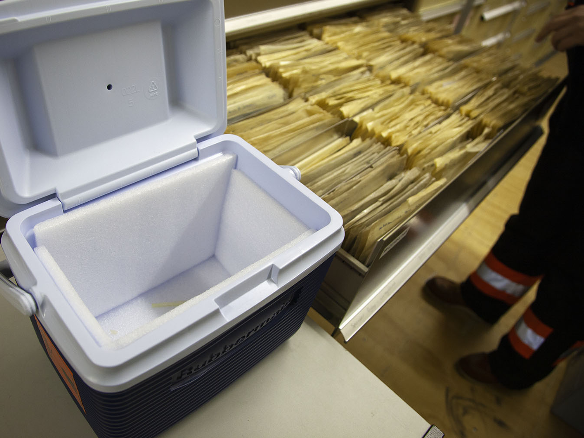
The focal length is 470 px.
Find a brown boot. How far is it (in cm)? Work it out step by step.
Location: (448, 297)
Endpoints: (427, 281), (490, 324)
Apparent size = √((490 - 427)² + (324 - 281)²) = 76 px
Actual size ≈ 22.4 cm
Depth = focal length · actual size / apparent size = 470 · 22.4 / 76 = 138.5 cm
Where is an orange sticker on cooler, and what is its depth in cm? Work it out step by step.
Location: (60, 364)
Endpoints: (34, 317), (85, 412)
Apparent size = √((85 - 34)² + (412 - 317)²) = 108 px
Actual size ≈ 11.8 cm
Depth = focal length · actual size / apparent size = 470 · 11.8 / 108 = 51.4 cm
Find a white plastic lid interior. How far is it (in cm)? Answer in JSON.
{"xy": [95, 89], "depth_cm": 56.6}
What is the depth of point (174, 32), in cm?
61.6
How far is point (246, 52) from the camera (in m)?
1.058
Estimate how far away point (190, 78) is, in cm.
64.2
